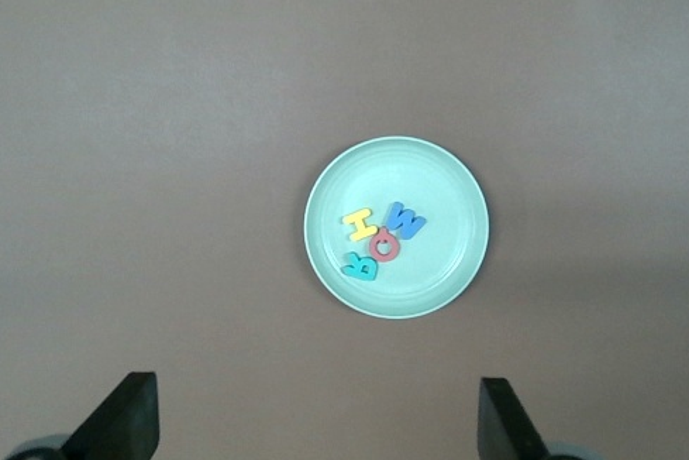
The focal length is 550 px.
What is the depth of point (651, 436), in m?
0.628
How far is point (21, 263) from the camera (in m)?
0.640
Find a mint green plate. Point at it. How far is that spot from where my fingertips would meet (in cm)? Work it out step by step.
Where the fingertips would meet: at (319, 404), depth ≈ 16.4 cm
Mint green plate: at (382, 171), depth ≈ 60.8 cm
Ahead = object depth − fingertip depth = 60.8 − 16.4 = 44.4 cm
Right of the fingertips ≈ 4.2 cm
Down from the fingertips ≈ -9.1 cm
Straight-line distance = √(ahead² + right² + down²) = √(44.4² + 4.2² + (-9.1)²) = 45.5 cm
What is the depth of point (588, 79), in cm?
59.4
